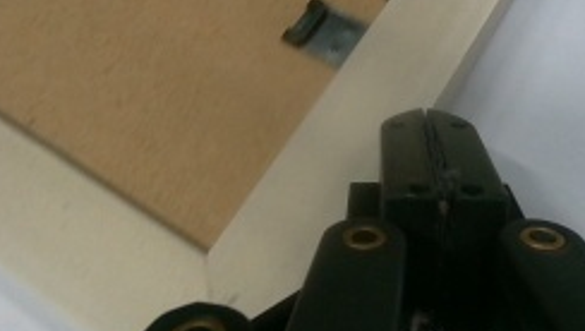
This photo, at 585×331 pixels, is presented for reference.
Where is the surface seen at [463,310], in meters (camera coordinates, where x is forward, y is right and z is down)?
(0.078, 0.026, 0.022)

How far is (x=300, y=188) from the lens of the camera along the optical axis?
0.358 feet

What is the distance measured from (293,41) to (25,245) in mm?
76

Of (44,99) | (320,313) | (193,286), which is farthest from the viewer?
(44,99)

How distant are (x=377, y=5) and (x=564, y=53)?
0.052 m

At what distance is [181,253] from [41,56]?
88 millimetres

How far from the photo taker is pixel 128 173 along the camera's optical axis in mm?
123

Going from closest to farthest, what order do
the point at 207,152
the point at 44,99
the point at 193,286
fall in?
the point at 193,286 → the point at 207,152 → the point at 44,99

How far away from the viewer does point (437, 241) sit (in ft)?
0.248

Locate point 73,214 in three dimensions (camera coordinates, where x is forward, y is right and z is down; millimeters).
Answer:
(115, -44, 10)

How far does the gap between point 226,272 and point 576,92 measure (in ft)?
0.310

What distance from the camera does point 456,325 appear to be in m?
0.078

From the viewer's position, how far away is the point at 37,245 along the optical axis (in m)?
0.110

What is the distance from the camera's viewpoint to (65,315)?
4.01 inches

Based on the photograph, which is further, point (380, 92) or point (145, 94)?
point (145, 94)

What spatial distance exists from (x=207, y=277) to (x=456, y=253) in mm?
49

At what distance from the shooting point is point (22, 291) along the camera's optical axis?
10.7 centimetres

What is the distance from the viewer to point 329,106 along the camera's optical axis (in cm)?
11.9

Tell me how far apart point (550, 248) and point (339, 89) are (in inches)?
2.61

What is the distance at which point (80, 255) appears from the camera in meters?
0.107

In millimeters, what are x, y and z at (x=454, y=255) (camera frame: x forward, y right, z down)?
(76, 24, 13)

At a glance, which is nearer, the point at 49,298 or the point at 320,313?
the point at 320,313

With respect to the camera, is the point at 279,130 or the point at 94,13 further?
the point at 94,13
